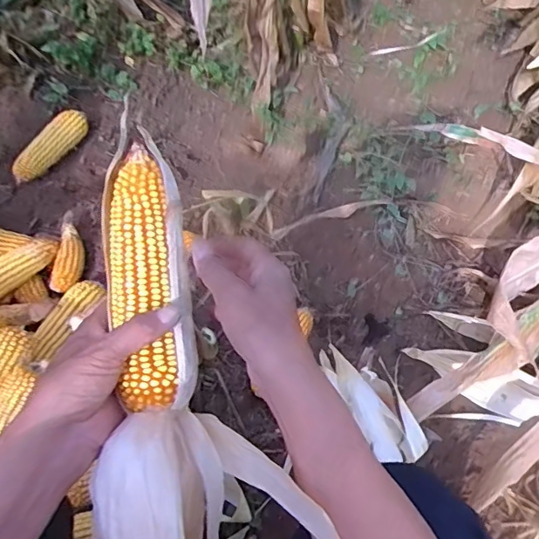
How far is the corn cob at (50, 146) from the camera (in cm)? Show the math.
Endpoints: (15, 181), (84, 113)
Real size ≈ 21.1 cm
Apparent size = √((84 - 15)² + (181 - 113)²) = 97 px
Focal length ≈ 500 px
Distance = focal length · real size / apparent size = 500 · 21.1 / 97 = 108.8 cm
